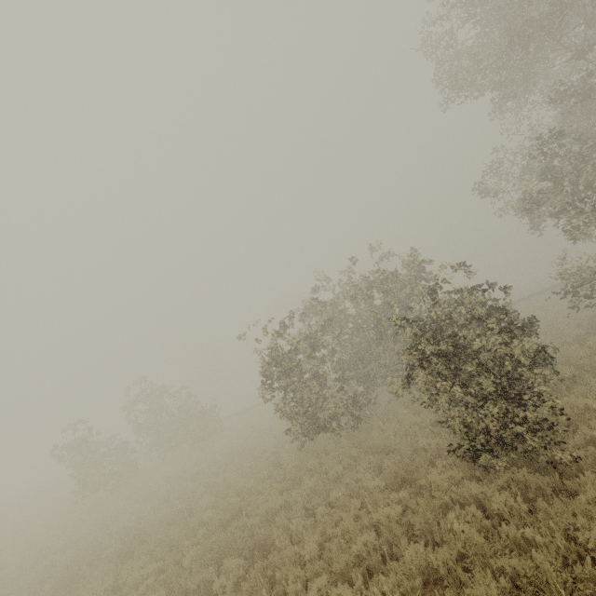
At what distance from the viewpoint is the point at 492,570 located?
451 cm

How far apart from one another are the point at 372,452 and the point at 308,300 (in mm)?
6042

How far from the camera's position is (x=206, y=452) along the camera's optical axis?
22.0 metres

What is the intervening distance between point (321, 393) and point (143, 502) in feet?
42.4

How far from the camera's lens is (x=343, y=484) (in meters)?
8.72

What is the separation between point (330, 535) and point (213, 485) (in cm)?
872

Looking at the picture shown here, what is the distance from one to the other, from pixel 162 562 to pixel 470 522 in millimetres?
8376

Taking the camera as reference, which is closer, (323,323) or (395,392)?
(395,392)

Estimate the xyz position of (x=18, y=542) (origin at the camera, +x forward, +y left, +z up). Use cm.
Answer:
(1731, 1626, -1420)

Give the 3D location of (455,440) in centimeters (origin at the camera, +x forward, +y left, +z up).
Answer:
(866, -459, -413)

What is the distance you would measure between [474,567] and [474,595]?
2.19 feet

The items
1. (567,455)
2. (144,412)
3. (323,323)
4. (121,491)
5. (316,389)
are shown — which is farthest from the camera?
(144,412)

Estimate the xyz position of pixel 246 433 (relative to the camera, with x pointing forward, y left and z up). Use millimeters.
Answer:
(22359, 3878, -10167)

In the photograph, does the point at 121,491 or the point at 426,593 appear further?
the point at 121,491

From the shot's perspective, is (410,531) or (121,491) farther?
(121,491)

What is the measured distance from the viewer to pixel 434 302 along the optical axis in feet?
25.9

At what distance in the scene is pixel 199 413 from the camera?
24.5 m

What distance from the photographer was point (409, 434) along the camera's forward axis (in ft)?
34.4

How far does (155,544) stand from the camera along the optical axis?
1052 centimetres

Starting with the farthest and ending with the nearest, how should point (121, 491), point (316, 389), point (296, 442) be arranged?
point (121, 491) > point (296, 442) > point (316, 389)

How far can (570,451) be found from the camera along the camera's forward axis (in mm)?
6059

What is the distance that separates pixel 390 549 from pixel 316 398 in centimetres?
546

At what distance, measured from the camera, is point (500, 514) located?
18.6ft
